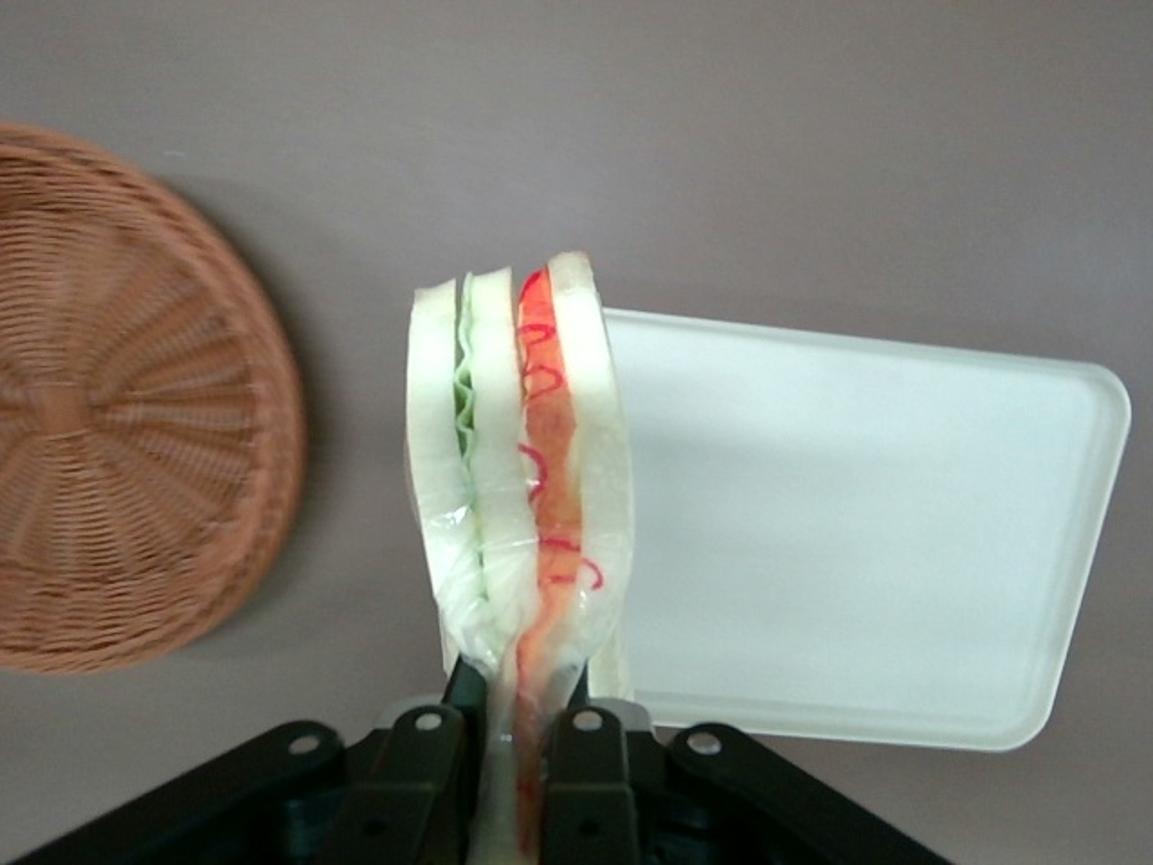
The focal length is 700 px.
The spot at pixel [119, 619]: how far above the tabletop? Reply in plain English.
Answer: It's 0.032 meters up.
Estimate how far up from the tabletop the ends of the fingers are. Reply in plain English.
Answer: The drop is 0.273 meters.
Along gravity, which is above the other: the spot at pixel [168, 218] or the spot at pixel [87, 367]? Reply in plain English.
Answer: The spot at pixel [168, 218] is higher.
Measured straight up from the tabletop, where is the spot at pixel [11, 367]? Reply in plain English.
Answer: Its height is 0.015 meters.
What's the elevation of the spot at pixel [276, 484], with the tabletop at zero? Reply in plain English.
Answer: It's 0.054 meters up.
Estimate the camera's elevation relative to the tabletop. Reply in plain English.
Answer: The camera is at 0.424 meters.
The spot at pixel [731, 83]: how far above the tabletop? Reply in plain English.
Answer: It's 0.000 meters up.
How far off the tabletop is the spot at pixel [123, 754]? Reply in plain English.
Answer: Its height is 0.000 meters.
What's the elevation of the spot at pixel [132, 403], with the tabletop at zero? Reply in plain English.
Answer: It's 0.015 meters up.
